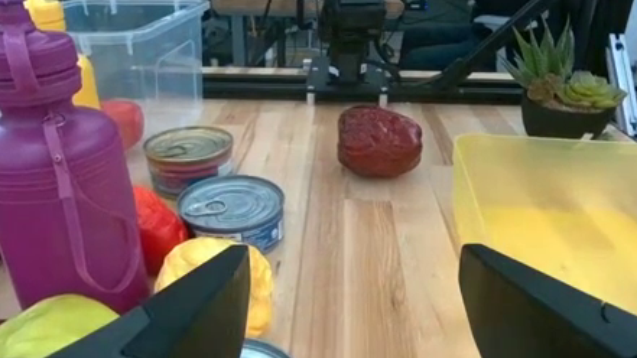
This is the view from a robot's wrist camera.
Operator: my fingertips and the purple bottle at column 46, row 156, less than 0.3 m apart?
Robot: yes
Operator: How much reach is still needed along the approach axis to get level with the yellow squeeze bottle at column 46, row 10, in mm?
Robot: About 277 mm.
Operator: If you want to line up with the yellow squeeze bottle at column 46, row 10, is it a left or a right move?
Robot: Left, that's it.
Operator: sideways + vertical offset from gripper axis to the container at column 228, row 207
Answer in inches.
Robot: To line the gripper up with the container at column 228, row 207 in its own frame, it should move 3.3 in to the left and 3.8 in down.
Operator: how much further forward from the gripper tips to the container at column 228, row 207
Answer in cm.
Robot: 24.5 cm more.
